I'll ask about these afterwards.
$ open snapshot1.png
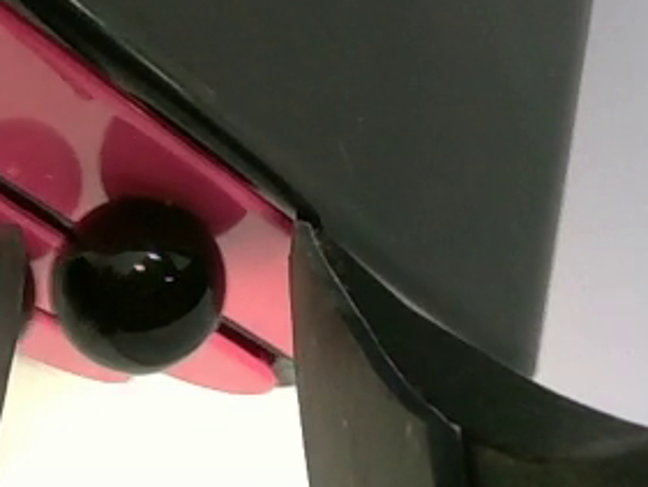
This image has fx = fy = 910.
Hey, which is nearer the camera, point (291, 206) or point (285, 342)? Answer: point (291, 206)
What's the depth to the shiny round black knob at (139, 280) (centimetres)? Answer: 14.3 centimeters
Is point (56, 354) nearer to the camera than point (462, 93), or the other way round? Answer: point (462, 93)
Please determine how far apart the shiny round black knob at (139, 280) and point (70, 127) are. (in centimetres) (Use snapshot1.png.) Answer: 2.7 centimeters
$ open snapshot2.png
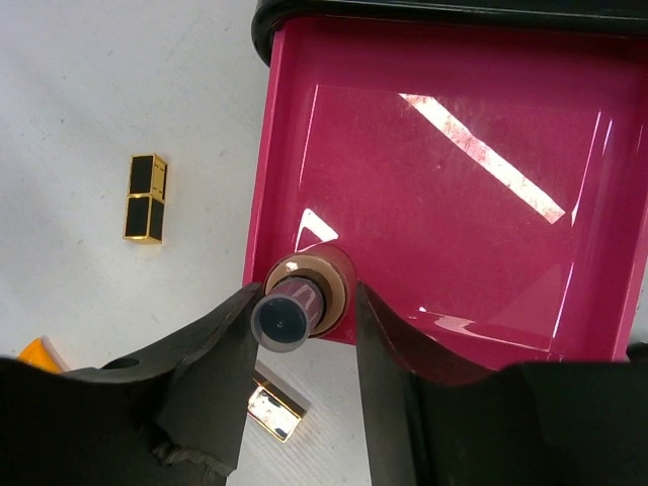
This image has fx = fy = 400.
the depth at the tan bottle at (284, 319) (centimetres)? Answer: 12.2 centimeters
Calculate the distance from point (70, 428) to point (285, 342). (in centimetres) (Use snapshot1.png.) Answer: 14.6 centimeters
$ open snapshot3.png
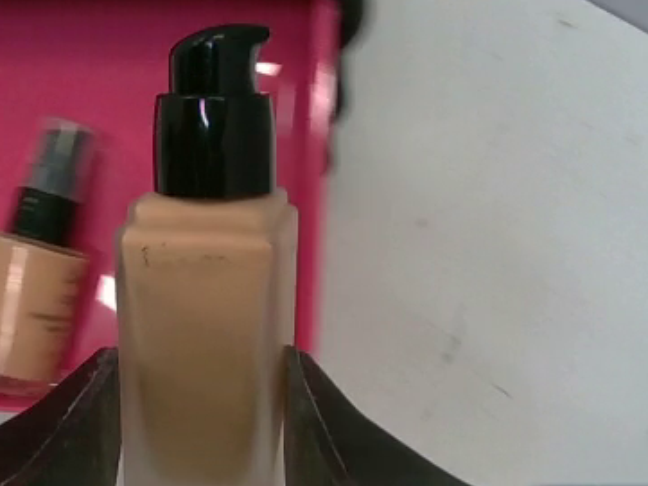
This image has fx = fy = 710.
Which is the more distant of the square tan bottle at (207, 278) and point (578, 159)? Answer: point (578, 159)
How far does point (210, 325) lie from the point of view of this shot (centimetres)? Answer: 12.9 centimeters
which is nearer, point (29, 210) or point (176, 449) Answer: point (176, 449)
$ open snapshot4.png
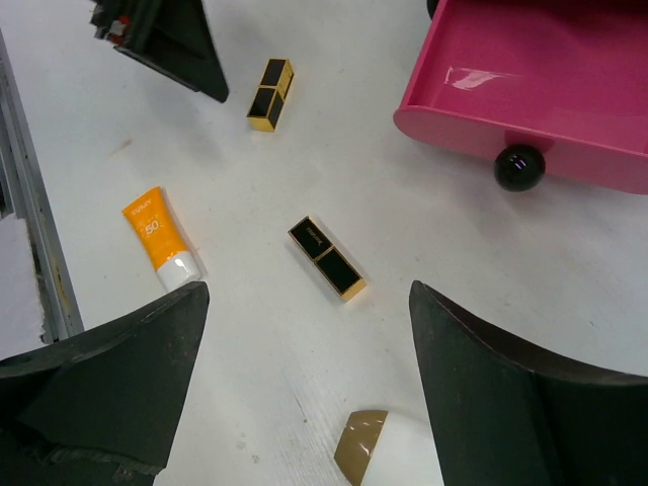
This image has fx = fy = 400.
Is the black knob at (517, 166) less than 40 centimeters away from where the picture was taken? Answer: yes
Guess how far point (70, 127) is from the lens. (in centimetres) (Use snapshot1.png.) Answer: 13.2 centimeters
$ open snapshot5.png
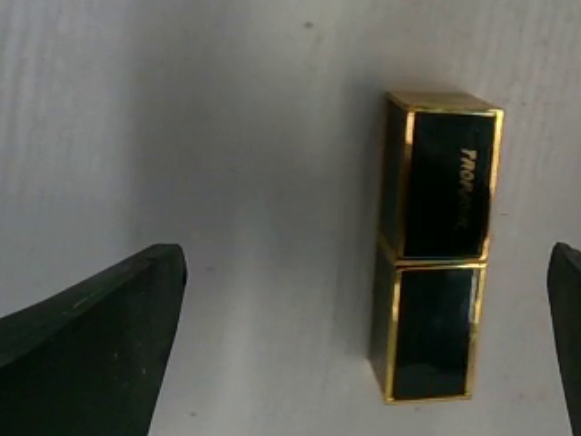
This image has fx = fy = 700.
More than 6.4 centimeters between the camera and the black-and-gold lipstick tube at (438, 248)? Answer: yes
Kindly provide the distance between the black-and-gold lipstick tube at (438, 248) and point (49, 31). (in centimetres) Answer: 9.9 centimeters
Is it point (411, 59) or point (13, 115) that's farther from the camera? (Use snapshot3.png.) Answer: point (411, 59)
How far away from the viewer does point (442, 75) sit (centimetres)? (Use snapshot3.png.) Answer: 42.4 centimeters
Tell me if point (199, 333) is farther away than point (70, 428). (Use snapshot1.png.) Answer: no
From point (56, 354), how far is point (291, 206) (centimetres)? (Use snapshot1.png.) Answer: 16.8 centimeters
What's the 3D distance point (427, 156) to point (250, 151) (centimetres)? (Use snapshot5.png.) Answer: 4.4 centimeters
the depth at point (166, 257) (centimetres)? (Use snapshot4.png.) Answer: 36.1 centimeters
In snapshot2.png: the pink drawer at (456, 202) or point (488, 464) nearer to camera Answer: point (488, 464)
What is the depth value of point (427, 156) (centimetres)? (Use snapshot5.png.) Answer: 15.3 centimeters
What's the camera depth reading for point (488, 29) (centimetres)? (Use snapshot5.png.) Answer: 16.7 centimeters
